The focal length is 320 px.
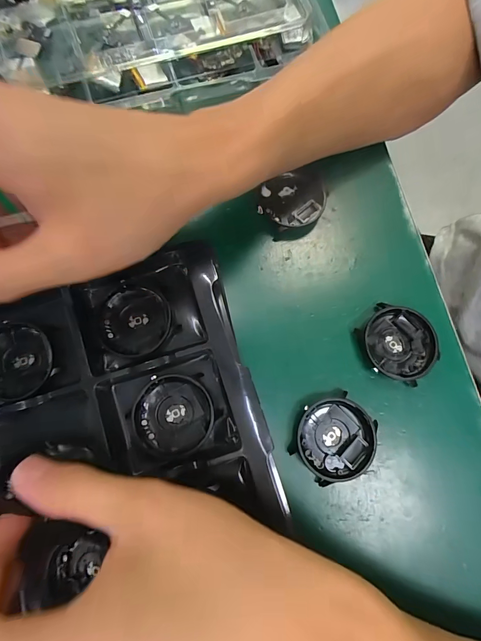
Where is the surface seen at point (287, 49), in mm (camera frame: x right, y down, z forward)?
(37, -211, 252)

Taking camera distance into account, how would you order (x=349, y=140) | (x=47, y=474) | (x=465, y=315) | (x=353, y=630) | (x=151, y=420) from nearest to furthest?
1. (x=353, y=630)
2. (x=47, y=474)
3. (x=151, y=420)
4. (x=349, y=140)
5. (x=465, y=315)

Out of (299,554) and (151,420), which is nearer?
(299,554)

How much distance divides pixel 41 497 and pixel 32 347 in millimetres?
99

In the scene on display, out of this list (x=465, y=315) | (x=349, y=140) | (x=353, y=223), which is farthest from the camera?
(x=353, y=223)

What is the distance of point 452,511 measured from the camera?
530 millimetres

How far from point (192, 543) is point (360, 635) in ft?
0.211

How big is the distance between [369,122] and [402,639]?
0.254 meters

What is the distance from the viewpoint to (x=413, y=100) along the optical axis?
20.6cm

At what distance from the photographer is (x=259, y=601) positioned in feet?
0.365

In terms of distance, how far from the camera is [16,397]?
0.182 meters

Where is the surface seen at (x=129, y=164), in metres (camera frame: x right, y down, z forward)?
(-0.045, -0.063, 0.131)

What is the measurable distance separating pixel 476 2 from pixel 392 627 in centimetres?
32.3

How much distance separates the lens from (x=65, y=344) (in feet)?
0.654

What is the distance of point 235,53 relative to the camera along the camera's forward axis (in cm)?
24.3

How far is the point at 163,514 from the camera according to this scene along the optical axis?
12.3cm

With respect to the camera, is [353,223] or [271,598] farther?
[353,223]

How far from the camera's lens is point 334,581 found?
4.72 inches

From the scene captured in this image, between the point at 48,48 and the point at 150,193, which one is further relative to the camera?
the point at 48,48

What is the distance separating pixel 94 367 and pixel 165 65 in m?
0.213

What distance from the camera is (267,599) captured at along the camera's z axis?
11.2 cm

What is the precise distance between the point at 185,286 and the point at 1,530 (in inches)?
5.77

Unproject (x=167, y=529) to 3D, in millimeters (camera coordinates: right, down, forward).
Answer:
(-27, 77, 119)
